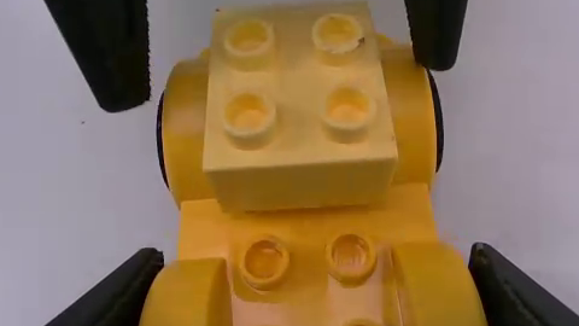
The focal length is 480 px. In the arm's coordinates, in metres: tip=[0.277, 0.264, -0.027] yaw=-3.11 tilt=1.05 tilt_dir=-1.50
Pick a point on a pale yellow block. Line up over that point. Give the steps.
Pale yellow block: at (299, 88)
Going straight down, the gripper lands at: (313, 274)
Gap right in the picture ≈ 0.000 m
Gap up in the picture ≈ 0.025 m
Picture right, in the arm's axes = (cos(yaw), sin(yaw)) = (cos(-3.11), sin(-3.11)) = (-1.000, -0.032)
Picture up, in the arm's axes = (-sin(yaw), cos(yaw)) = (0.032, -1.000)
Move = gap right * picture right + gap up * picture up = 0.000 * (-1.000, -0.032) + 0.025 * (0.032, -1.000) = (0.001, -0.025) m
Target = tip + move = (0.277, 0.264) + (0.001, -0.025) = (0.278, 0.239) m
Distance to move = sqrt(0.001^2 + (-0.025)^2) = 0.025 m
Lined up already (within 0.02 m)? 0.025 >= 0.02, so no
